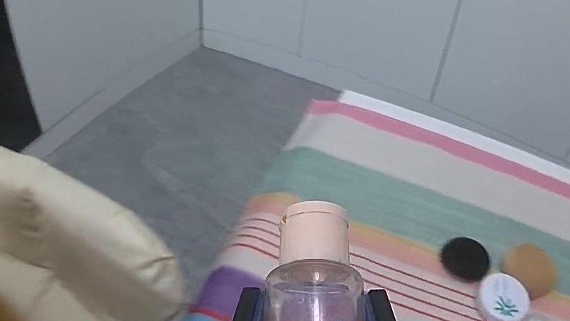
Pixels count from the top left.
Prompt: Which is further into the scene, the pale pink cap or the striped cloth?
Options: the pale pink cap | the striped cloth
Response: the striped cloth

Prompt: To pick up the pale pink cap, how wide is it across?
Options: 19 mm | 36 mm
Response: 19 mm

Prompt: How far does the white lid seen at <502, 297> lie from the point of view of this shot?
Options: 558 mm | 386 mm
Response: 386 mm

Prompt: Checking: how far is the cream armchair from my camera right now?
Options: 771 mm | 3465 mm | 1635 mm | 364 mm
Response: 364 mm

